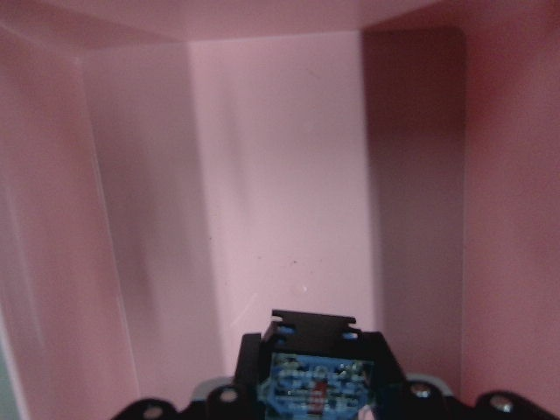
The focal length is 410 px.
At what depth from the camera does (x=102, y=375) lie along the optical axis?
21.7 centimetres

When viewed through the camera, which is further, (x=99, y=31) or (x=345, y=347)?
(x=99, y=31)

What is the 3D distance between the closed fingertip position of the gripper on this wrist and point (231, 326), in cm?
10.1

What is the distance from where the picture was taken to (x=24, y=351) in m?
0.161

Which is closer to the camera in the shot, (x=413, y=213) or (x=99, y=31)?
(x=99, y=31)

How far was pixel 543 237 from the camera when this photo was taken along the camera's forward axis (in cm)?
19.0

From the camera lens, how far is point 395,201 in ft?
0.808

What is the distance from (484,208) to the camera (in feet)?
0.766

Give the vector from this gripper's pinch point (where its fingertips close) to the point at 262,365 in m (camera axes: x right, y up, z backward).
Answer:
(-0.018, 0.007, 0.027)

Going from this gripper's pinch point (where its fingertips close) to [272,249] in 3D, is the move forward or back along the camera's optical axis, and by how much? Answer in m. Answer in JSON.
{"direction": "forward", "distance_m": 0.085}

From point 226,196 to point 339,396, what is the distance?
5.50 inches

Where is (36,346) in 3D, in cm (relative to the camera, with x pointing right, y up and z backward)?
(-10.2, -5.6, -16.8)

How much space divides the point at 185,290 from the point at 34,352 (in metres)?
0.089

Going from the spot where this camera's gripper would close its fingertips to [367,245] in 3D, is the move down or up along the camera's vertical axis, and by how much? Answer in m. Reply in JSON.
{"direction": "up", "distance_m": 0.036}

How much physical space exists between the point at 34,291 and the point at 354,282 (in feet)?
0.562

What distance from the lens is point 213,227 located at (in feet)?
0.787

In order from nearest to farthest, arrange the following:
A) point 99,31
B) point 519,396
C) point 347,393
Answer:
point 519,396 → point 347,393 → point 99,31

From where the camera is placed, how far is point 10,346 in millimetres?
154

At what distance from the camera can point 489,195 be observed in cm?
22.8

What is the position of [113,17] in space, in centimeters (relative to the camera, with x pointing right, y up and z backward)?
(-8.1, 9.2, -19.5)

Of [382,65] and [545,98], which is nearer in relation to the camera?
[545,98]

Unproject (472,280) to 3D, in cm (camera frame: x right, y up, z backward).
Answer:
(11.8, -4.3, -25.0)

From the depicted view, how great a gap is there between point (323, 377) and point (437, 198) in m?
0.159

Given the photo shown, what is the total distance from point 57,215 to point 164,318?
90 millimetres

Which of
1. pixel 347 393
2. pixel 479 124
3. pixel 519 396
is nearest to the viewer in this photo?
pixel 519 396

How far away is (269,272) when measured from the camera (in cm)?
24.7

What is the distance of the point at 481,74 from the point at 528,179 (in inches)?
2.60
